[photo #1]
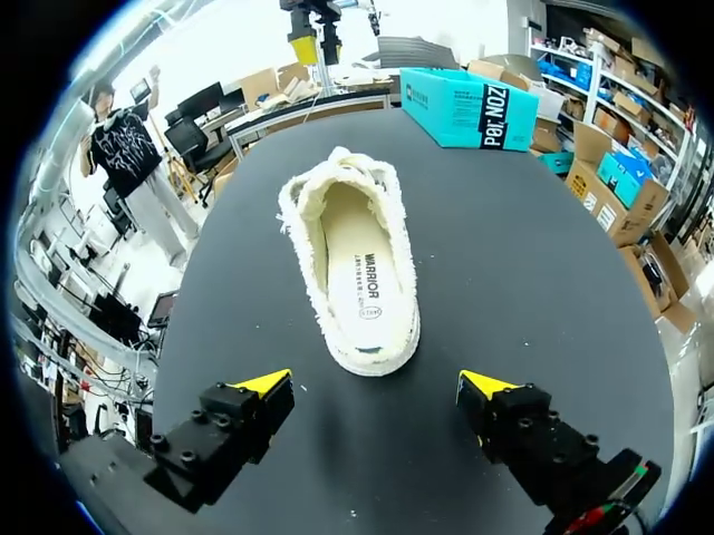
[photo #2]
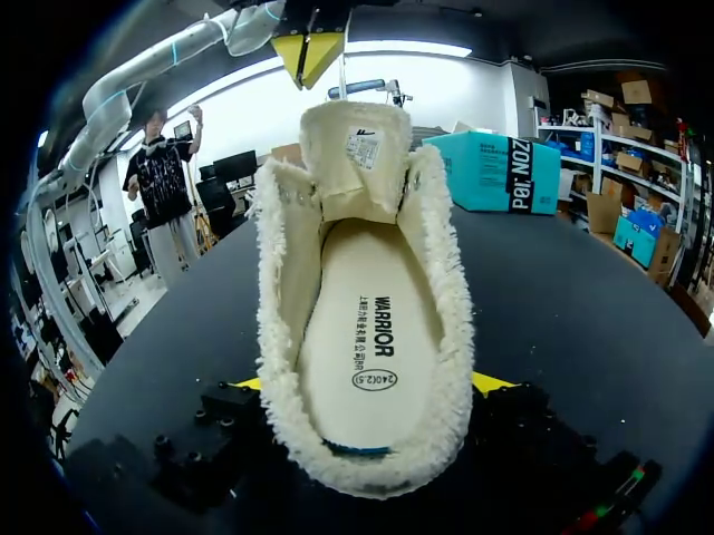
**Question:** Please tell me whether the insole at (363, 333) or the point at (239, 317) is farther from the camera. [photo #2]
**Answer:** point at (239, 317)

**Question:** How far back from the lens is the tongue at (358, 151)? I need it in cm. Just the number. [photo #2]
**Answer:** 11.8

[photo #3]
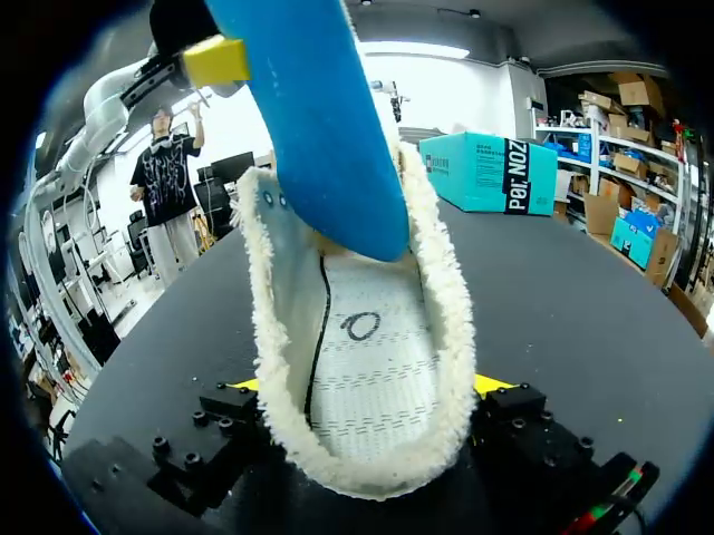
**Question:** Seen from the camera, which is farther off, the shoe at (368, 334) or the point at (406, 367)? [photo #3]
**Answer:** shoe at (368, 334)

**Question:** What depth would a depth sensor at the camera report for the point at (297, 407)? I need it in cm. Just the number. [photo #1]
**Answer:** 16.7

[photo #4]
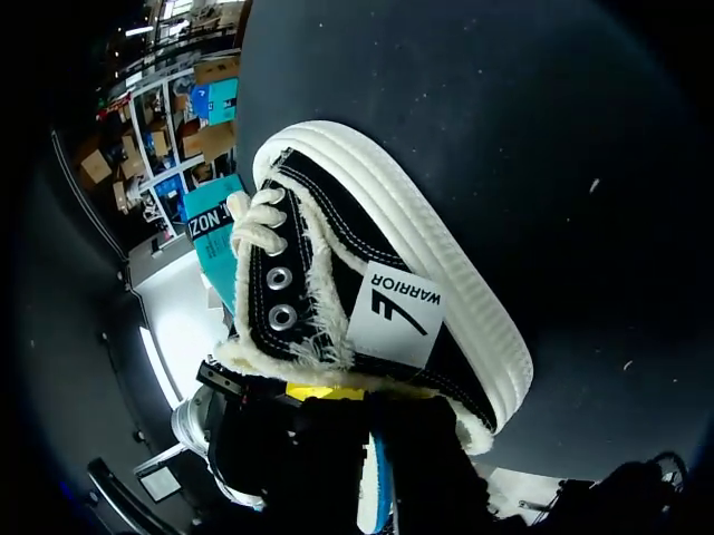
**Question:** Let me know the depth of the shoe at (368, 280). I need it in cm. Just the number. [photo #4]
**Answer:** 9.6

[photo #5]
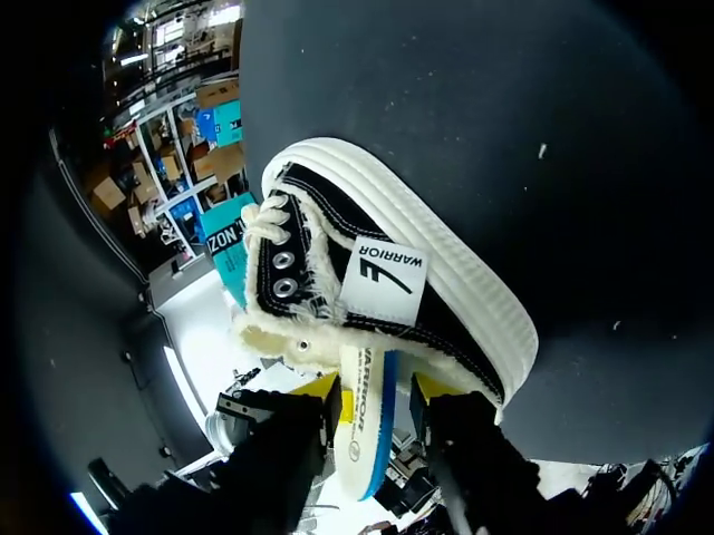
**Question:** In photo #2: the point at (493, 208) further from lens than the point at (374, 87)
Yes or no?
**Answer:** No

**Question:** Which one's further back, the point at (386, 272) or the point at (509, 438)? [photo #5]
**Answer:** point at (509, 438)

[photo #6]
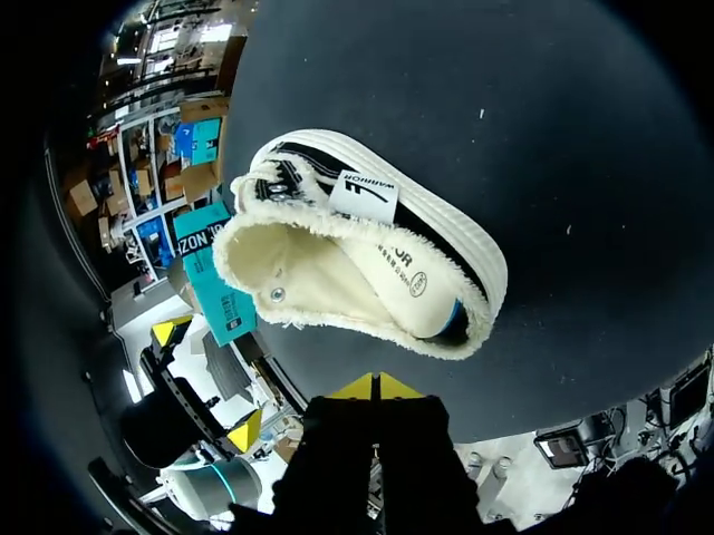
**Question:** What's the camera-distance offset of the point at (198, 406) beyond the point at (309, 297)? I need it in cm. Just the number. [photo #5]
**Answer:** 220.2

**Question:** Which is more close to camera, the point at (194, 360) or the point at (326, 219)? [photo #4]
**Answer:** point at (326, 219)

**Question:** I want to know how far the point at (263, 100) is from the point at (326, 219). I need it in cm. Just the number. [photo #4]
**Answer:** 24.2

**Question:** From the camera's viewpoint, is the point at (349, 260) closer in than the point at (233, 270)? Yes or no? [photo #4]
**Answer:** Yes

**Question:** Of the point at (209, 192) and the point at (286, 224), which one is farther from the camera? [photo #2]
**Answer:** point at (209, 192)

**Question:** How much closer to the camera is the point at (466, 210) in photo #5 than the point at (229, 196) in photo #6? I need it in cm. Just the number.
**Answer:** 33.8

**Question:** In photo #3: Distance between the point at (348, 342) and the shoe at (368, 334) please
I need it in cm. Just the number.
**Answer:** 1.2

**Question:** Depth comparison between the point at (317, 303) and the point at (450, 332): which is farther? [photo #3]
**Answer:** point at (317, 303)

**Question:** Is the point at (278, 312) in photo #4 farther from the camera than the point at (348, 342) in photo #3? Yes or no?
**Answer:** No

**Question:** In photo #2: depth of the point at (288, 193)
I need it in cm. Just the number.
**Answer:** 10.5

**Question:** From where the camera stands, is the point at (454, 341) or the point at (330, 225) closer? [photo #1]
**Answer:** point at (454, 341)

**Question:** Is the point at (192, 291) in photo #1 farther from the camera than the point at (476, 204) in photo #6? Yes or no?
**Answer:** Yes

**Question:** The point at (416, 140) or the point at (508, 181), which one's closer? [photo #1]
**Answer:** point at (508, 181)

